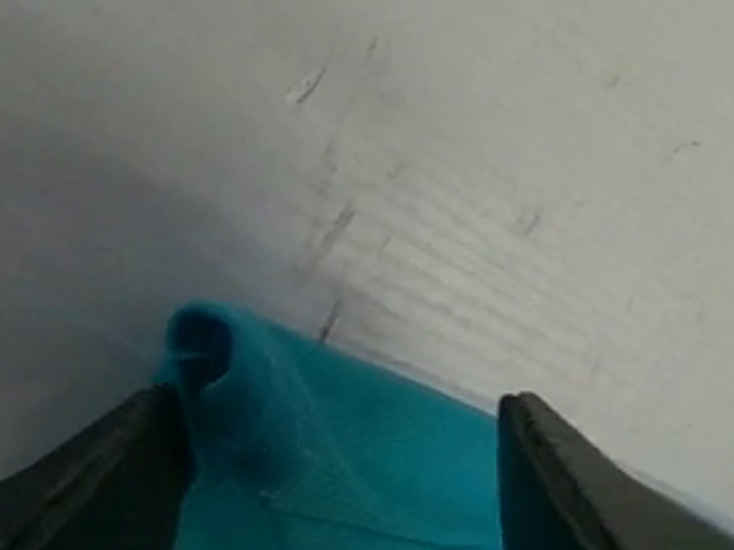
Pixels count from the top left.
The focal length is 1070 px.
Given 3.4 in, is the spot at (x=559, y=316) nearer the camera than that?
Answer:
no
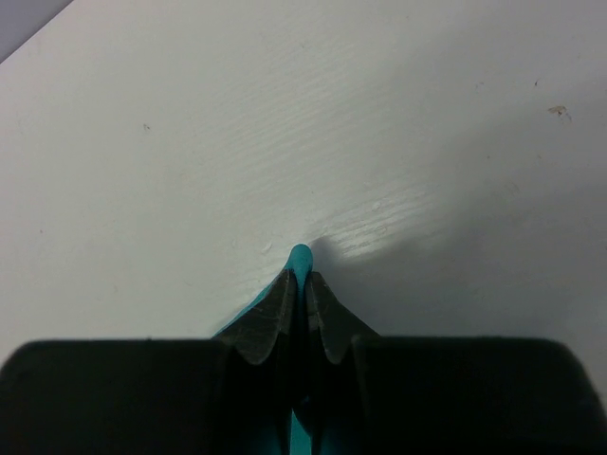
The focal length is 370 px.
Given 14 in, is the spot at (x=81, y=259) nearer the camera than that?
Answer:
yes
